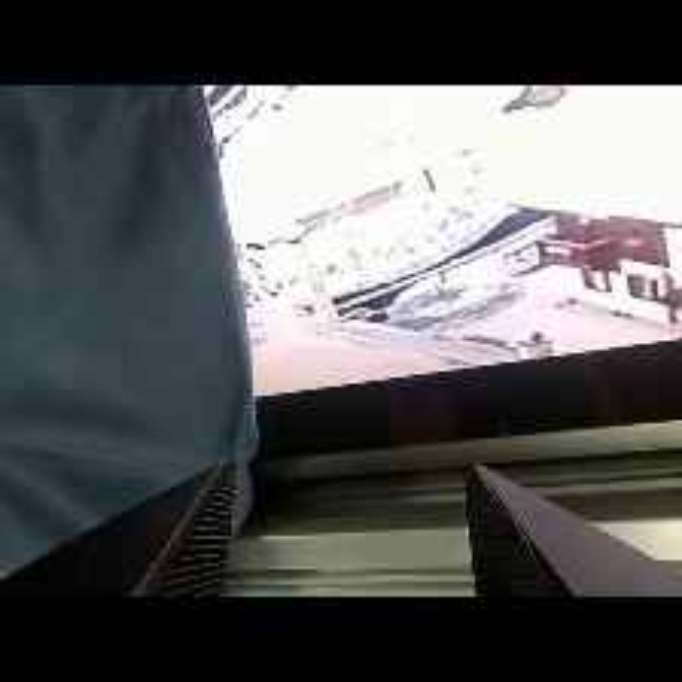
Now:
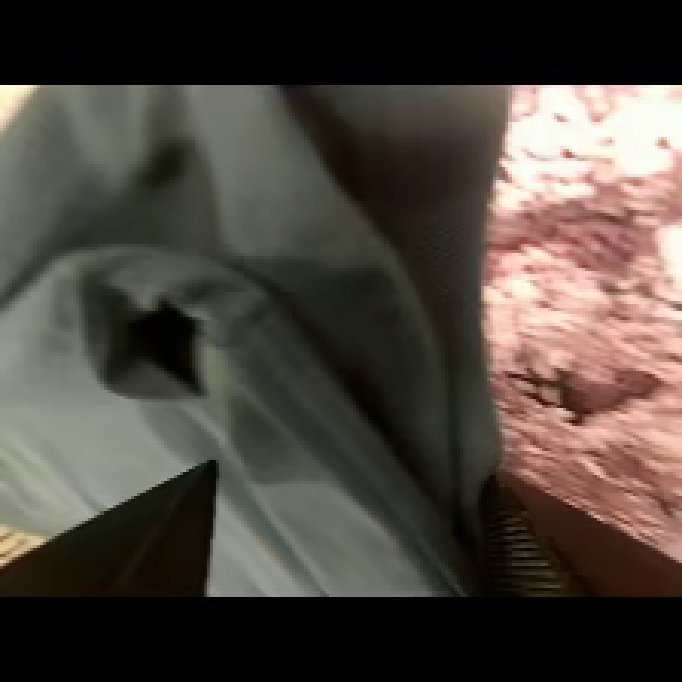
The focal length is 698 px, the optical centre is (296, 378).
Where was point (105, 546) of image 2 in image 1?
on the gripper
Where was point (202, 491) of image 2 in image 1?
on the gripper
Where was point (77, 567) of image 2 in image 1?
on the gripper
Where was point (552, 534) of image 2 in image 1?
on the gripper
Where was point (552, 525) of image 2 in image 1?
on the gripper
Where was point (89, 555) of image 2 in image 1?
on the gripper
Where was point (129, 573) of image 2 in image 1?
on the gripper
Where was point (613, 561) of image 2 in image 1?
on the gripper
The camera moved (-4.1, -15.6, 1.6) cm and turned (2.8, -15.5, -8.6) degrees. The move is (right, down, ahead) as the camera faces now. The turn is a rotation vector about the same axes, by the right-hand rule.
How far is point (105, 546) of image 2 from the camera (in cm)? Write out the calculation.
In image 1: it moves with the camera, so can't triangulate
Depth by eye: about 11.6 cm
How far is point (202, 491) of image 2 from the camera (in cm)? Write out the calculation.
In image 1: it moves with the camera, so can't triangulate
Depth by eye: about 15.2 cm
